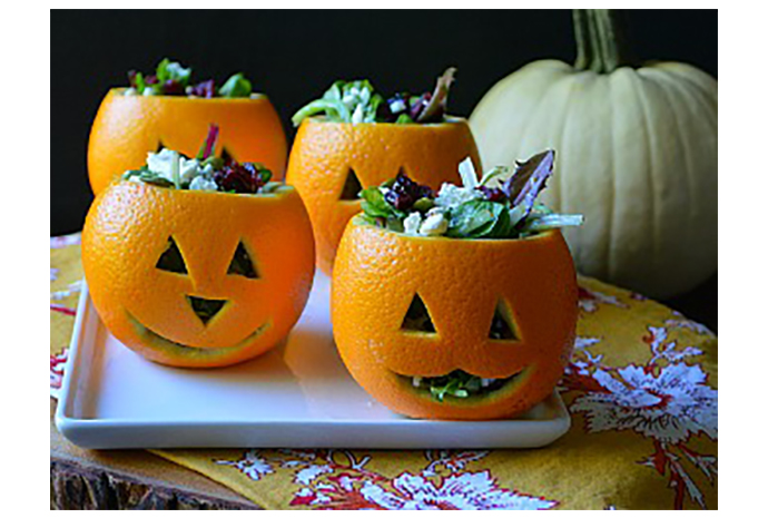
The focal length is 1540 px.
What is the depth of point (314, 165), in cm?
62.4
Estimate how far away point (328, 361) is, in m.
0.570
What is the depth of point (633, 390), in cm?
58.2
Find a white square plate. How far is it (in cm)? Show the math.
Position in the image: (256, 399)
Opposite edges: (65, 381), (568, 426)
Span in the image = √((568 − 65)² + (426 − 381)²) = 505 px
Physical span ≈ 17.4 cm
Depth = focal length × physical span / span in the image = 1540 × 17.4 / 505 = 53.1 cm
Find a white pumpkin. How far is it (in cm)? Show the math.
Position in the image: (617, 157)
Opposite edges: (548, 61), (706, 277)
Span in the image = √((706 − 548)² + (277 − 61)²) = 268 px
Physical span ≈ 13.1 cm
Depth = focal length × physical span / span in the image = 1540 × 13.1 / 268 = 75.3 cm
